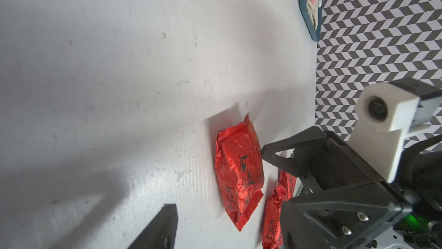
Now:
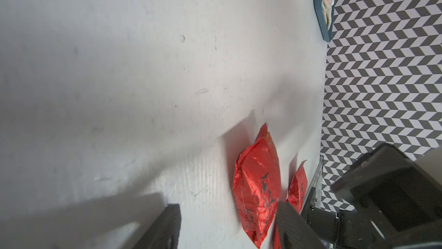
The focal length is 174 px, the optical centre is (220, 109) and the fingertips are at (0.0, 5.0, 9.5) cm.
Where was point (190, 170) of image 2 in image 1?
[174, 150]
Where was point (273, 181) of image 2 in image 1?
[253, 164]
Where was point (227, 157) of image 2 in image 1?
[211, 143]
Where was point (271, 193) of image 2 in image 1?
[251, 175]
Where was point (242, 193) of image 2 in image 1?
[223, 171]
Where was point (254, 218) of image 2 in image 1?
[233, 197]
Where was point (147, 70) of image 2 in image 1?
[132, 61]
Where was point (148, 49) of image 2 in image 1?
[132, 44]
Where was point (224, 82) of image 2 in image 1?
[205, 74]
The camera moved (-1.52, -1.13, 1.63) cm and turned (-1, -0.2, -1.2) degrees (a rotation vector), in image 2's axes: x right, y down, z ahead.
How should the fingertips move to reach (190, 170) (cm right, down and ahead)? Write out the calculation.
Same point in image 1: (174, 150)
Lens distortion: small
With the camera's turn undone = (174, 150) rotated by (1, 0.2, 1.2) degrees = (174, 146)
Shift in y = 146 - 170 = -24 px
Pixels from centre = 146 - 109 = 37 px
Depth = (focal length · move down - pixels from centre · move ahead) / shift = (174 · (-1.13) - 37 · 1.63) / (-24) = (-196.62 - 60.31) / (-24) = -256.93 / (-24) = 10.7 cm
Right of the camera ≈ -1.8 cm
Down from the camera ≈ 3.5 cm
Offset = (right, down, depth) - fingertips = (-1.8, 3.5, 10.7) - (0.0, 5.0, 9.5) = (-1.8, -1.5, 1.2) cm
Between the fingers? no
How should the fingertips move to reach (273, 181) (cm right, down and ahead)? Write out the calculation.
Same point in image 1: (253, 164)
Lens distortion: small
With the camera's turn undone = (253, 164) rotated by (1, 0.2, 1.2) degrees = (252, 161)
Shift in x = 252 - 273 = -21 px
Pixels from centre = 252 - 220 = 32 px
Depth = (focal length · move right - pixels from centre · move ahead) / shift = (174 · (-1.52) - 32 · 1.63) / (-21) = (-264.48 - 52.16) / (-21) = -316.64 / (-21) = 15.1 cm
Right of the camera ≈ 4.5 cm
Down from the camera ≈ 5.8 cm
Offset = (right, down, depth) - fingertips = (4.5, 5.8, 15.1) - (0.0, 5.0, 9.5) = (4.5, 0.8, 5.6) cm
Between the fingers? no
